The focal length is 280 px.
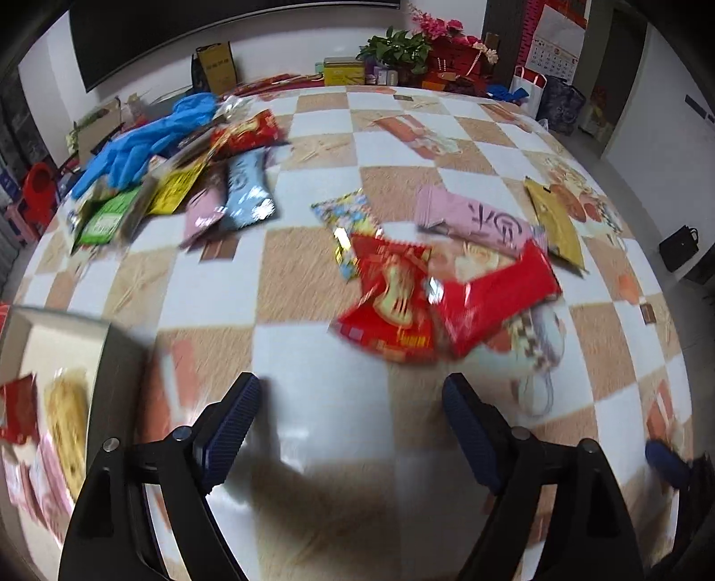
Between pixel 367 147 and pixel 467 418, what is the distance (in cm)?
21.6

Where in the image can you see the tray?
(111, 357)

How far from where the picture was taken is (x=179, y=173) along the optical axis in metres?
0.194

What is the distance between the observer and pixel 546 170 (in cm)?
20.9

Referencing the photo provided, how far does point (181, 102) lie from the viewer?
25.1 centimetres

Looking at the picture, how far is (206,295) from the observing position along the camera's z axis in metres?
0.138

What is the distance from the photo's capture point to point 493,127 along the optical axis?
24.8 centimetres

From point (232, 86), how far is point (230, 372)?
149.0 centimetres

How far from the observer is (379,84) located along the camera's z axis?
0.908m

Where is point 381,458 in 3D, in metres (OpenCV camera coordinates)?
(0.013, 0.064, 0.101)

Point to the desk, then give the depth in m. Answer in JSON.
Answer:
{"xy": [312, 362], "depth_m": 0.121}

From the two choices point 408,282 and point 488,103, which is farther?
point 488,103

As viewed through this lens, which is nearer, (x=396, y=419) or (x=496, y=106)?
(x=396, y=419)

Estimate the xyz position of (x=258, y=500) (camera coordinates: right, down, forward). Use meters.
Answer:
(-0.039, 0.083, 0.091)

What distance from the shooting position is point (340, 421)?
0.358 ft

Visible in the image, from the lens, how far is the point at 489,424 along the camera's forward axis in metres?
0.074

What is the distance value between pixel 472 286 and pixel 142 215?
0.238m

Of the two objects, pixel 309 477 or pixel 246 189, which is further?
pixel 246 189

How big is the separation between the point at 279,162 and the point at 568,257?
0.228 m
